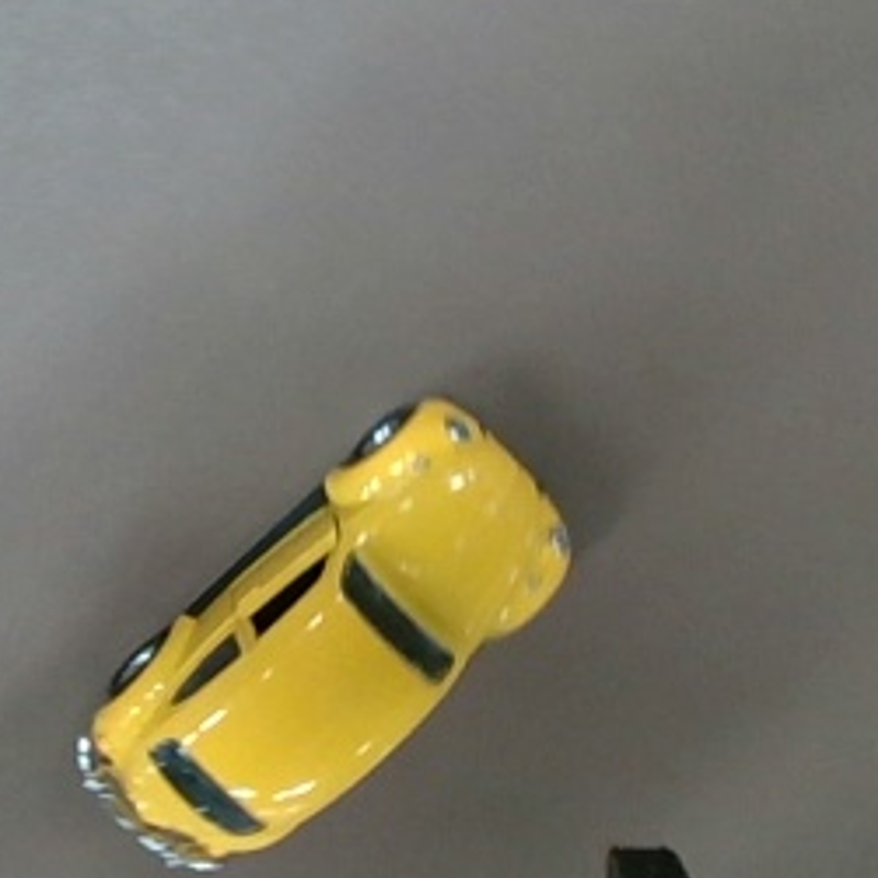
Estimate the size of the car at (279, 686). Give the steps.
Physical span ≈ 11.0 cm
Edge pixels: (131, 828), (516, 461)
Apparent span = sqrt((516 - 131)^2 + (828 - 461)^2) = 532 px
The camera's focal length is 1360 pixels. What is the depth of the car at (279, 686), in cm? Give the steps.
Distance from the camera = focal length * physical span / apparent span = 1360 * 11.0 / 532 = 28.1 cm
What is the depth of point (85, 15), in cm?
26.6
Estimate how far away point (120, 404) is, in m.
0.278
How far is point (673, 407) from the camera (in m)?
0.285
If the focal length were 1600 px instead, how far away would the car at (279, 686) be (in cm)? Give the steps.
Distance from the camera = focal length * physical span / apparent span = 1600 * 11.0 / 532 = 33.1 cm
